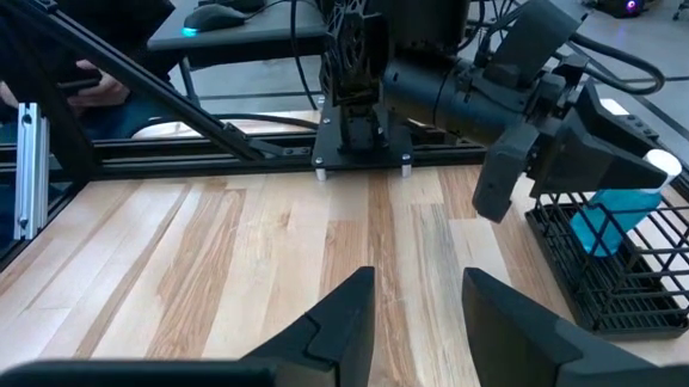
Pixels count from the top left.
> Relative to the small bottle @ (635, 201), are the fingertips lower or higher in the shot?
lower
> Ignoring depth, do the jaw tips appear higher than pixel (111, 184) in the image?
no
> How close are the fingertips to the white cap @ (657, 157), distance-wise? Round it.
roughly 23 cm
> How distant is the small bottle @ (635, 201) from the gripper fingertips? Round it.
roughly 25 cm
